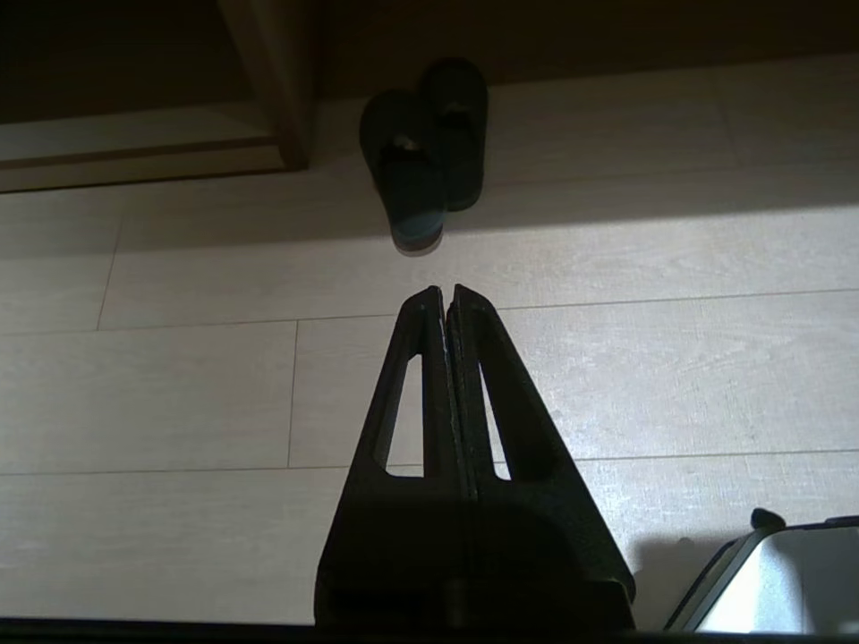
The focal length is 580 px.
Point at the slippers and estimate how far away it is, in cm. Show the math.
Location: (424, 152)
Edge pixels: (372, 177), (486, 137)
Span in pixels = √((486 − 372)² + (177 − 137)²) = 121 px
True span ≈ 18.1 cm
Distance from the camera = focal length × true span / span in pixels = 580 × 18.1 / 121 = 86.8 cm
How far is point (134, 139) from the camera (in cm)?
84.3
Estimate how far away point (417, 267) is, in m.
0.800
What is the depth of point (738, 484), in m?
0.647
